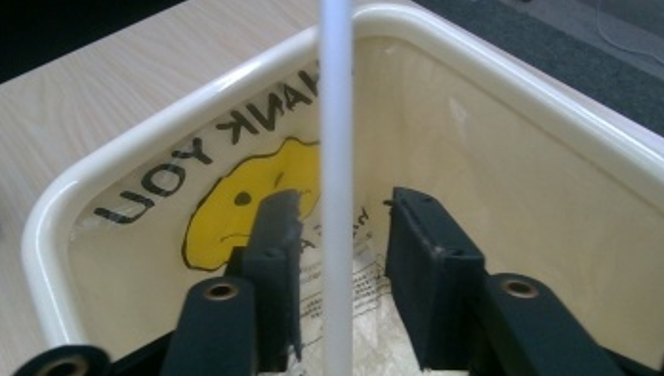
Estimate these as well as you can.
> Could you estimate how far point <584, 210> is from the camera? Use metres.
About 0.143 metres
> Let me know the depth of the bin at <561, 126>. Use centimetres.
About 13.3 centimetres
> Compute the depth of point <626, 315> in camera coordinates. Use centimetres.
About 14.7 centimetres
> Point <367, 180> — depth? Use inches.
About 9.2 inches
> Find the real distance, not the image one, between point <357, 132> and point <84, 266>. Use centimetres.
About 13.2 centimetres
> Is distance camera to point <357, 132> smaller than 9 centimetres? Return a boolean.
False
